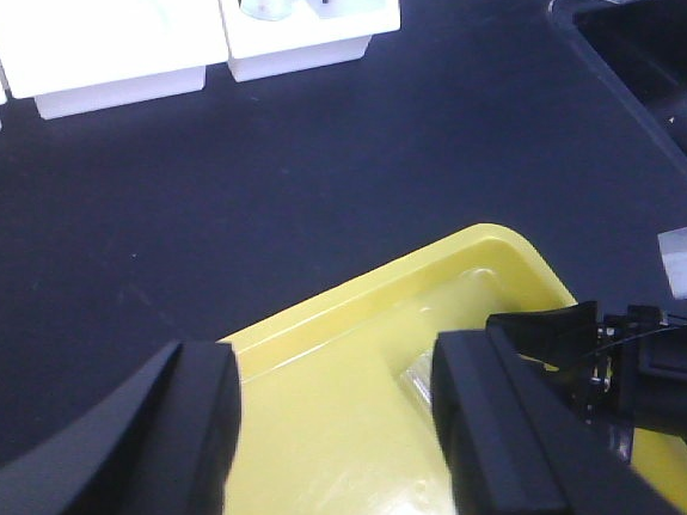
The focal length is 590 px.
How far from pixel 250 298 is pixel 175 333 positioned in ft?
0.186

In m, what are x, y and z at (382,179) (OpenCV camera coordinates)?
(0.034, -0.066, 0.497)

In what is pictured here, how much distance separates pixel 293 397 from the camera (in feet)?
1.294

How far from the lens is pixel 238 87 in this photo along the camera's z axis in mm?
512

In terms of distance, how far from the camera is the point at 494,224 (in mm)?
499

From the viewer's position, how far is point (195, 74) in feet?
1.579

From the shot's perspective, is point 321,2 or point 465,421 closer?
point 465,421

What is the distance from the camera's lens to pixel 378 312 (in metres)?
0.431

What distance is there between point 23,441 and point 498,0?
61.2cm

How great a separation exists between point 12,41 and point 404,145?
0.310 meters

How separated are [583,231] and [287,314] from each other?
284 millimetres

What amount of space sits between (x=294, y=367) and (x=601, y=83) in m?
0.451

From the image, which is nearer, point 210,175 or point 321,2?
point 210,175

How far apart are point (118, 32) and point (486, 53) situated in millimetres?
359

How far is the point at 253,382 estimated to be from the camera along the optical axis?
1.291 ft

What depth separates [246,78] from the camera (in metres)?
0.515

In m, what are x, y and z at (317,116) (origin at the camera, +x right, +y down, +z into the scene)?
(-0.023, -0.125, 0.516)

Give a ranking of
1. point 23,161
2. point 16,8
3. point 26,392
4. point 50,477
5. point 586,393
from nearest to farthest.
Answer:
1. point 50,477
2. point 586,393
3. point 26,392
4. point 16,8
5. point 23,161

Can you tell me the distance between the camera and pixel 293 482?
1.220ft

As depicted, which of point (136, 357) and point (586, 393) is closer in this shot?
point (586, 393)

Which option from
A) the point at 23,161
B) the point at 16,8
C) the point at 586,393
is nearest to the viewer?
the point at 586,393

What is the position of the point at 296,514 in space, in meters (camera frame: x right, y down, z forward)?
(-0.028, 0.154, 0.364)

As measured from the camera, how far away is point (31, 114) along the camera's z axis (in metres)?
0.457
